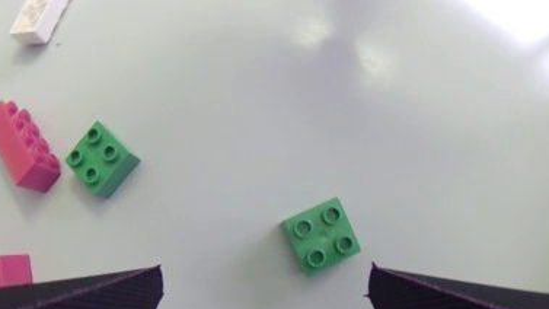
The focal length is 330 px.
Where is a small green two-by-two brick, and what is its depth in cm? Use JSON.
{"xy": [322, 233], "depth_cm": 16.3}
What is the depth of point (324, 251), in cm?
15.8
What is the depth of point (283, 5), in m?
0.204
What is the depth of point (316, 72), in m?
0.196
